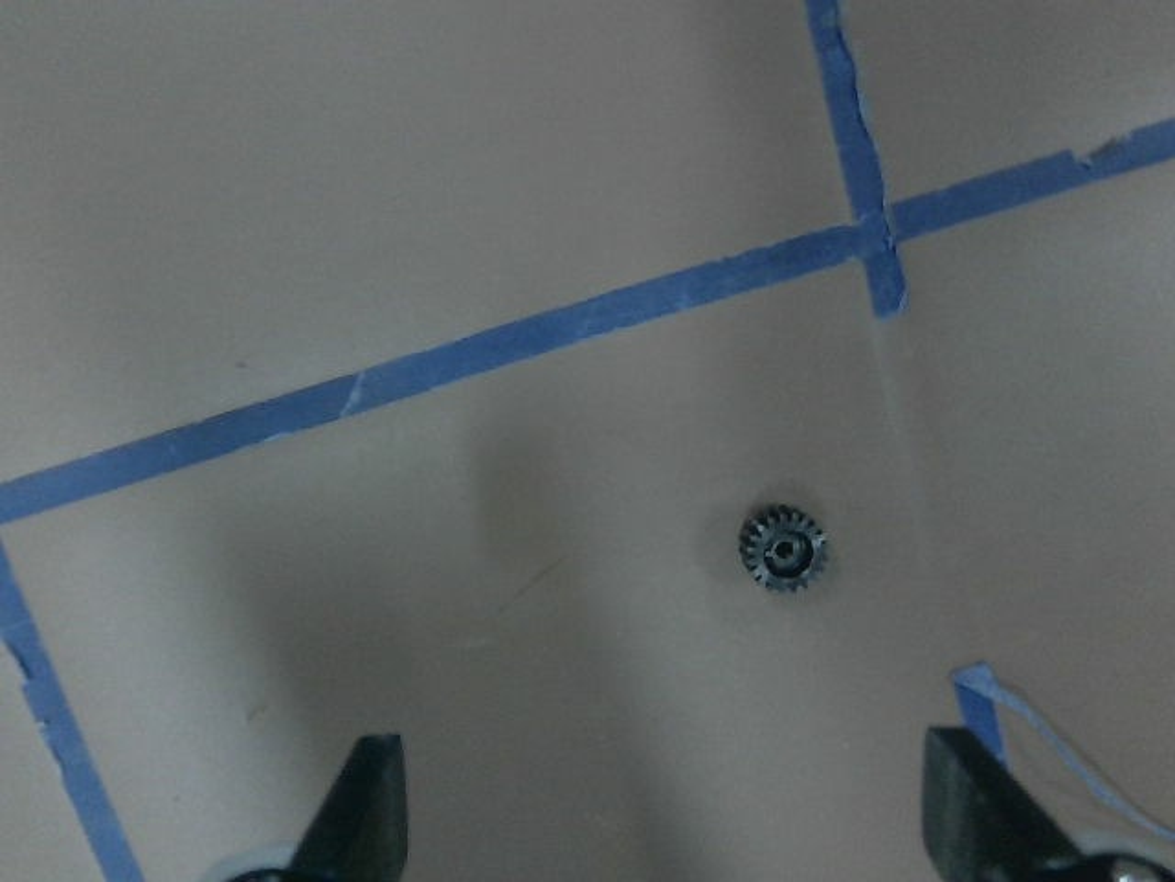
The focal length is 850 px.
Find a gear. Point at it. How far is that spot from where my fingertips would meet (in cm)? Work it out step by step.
Where the fingertips would meet: at (658, 750), depth ≈ 16.0 cm
Gear: at (781, 541), depth ≈ 22.6 cm
Forward = object depth - fingertip depth = 22.6 - 16.0 = 6.6 cm
Right of the fingertips ≈ 3.8 cm
Down from the fingertips ≈ -3.2 cm
Total distance = √(forward² + right² + down²) = √(6.6² + 3.8² + (-3.2)²) = 8.3 cm
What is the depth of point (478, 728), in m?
0.234
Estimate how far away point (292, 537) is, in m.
0.222
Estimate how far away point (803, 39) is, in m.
0.210
